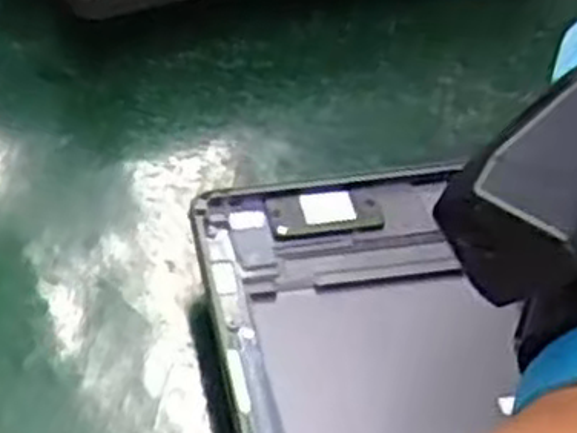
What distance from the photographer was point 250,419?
0.962 feet

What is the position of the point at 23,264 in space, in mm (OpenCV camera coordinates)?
(-92, 17, 357)

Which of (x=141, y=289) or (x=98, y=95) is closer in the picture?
(x=141, y=289)

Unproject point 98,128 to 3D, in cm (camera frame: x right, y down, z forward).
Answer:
(-7.6, -3.5, 41.3)

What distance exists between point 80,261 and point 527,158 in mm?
180

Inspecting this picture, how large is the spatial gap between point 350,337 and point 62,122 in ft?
0.525

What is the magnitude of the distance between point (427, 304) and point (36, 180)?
0.505 ft

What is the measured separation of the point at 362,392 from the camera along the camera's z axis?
12.25 inches

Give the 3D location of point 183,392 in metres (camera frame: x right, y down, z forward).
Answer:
(-0.034, 0.056, 0.333)

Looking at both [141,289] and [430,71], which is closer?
[141,289]

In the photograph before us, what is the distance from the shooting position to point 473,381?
12.41 inches

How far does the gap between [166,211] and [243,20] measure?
0.347 feet

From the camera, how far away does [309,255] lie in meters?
0.339

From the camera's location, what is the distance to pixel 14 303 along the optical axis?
34.6 cm

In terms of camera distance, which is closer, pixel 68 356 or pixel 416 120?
pixel 68 356

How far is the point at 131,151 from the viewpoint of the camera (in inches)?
16.07

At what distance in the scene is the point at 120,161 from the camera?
0.403 metres

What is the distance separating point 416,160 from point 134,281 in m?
0.126

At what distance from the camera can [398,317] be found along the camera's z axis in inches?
12.89

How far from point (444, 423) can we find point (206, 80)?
190mm

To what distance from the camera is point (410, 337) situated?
323 mm
